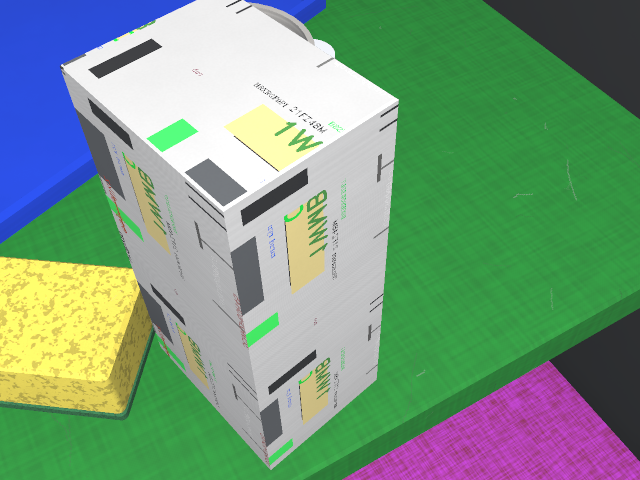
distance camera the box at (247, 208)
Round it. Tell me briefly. From the lens, the box at (247, 208) is about 20cm away.
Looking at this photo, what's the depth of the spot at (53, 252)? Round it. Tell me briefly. In camera coordinates, the spot at (53, 252) has a depth of 41cm.
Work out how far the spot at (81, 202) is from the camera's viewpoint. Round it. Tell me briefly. Seen from the camera, the spot at (81, 202) lies at a depth of 44cm.
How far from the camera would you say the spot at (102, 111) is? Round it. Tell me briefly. From the lens, the spot at (102, 111) is about 23cm away.
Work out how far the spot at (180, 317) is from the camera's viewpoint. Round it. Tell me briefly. The distance from the camera to the spot at (180, 317) is 30cm.
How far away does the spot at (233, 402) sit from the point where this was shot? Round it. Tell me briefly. The distance between the lens and the spot at (233, 402) is 31cm.
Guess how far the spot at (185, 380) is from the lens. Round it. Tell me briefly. From where the picture was taken, the spot at (185, 380) is about 36cm away.
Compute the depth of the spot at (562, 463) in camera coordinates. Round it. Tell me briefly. The distance between the lens and the spot at (562, 463) is 94cm.
